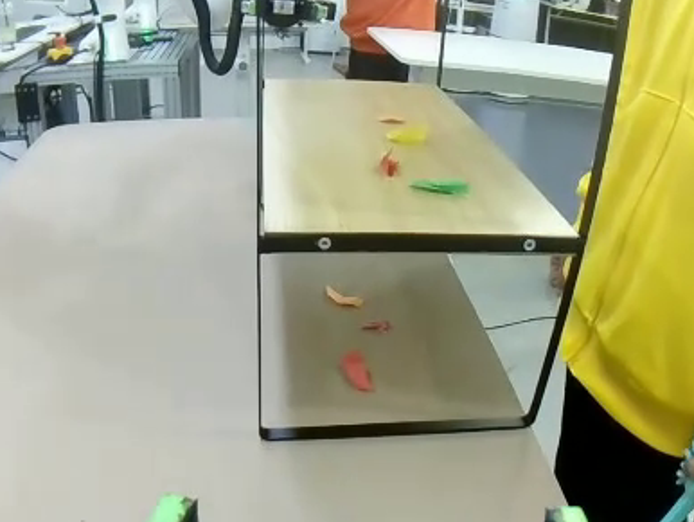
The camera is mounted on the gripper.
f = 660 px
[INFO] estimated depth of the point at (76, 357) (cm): 54.7
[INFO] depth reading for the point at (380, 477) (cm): 40.3
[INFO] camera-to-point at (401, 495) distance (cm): 38.8
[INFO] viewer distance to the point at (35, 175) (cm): 102.8
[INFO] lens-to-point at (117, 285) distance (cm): 65.6
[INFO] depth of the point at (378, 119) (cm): 54.6
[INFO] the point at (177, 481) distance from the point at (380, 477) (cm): 13.5
